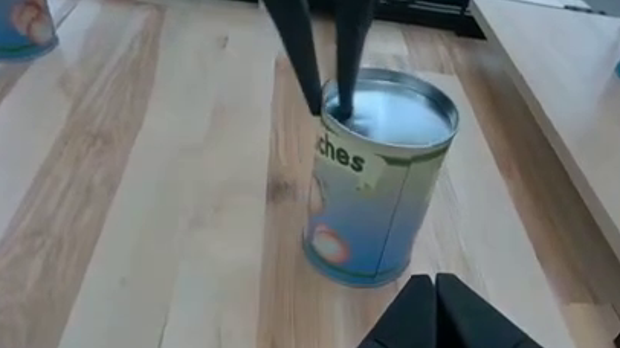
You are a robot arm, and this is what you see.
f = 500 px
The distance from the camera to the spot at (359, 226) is 0.250 metres.
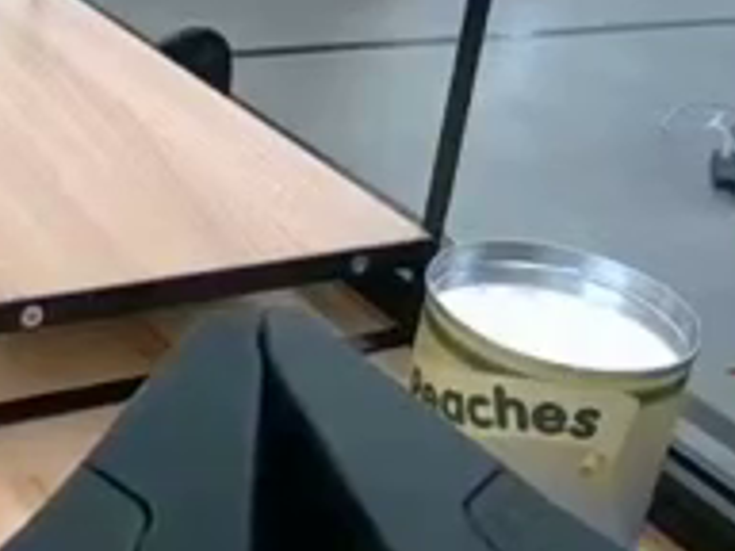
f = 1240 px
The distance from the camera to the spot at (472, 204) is 2.830 metres.
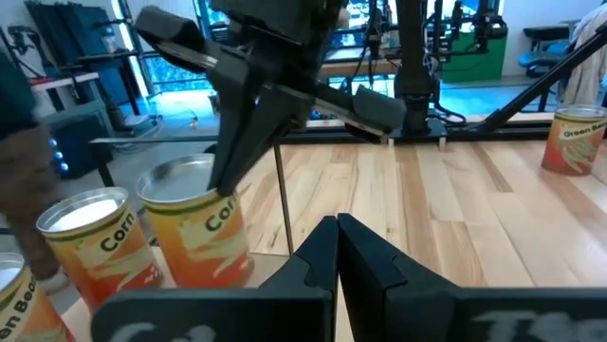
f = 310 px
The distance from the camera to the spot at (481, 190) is 0.489 metres.
